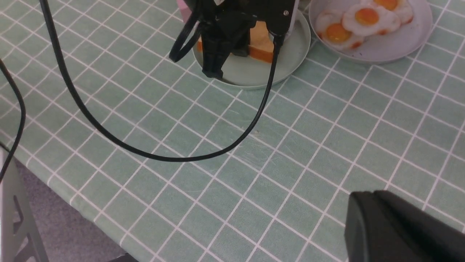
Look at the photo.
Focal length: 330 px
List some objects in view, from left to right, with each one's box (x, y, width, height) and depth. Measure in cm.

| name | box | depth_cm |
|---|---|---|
| white plate | [193, 11, 118, 78] | 51.1 |
| white plate | [309, 0, 124, 64] | 50.8 |
| fried egg | [315, 10, 49, 41] | 52.8 |
| fried egg | [341, 4, 60, 32] | 52.3 |

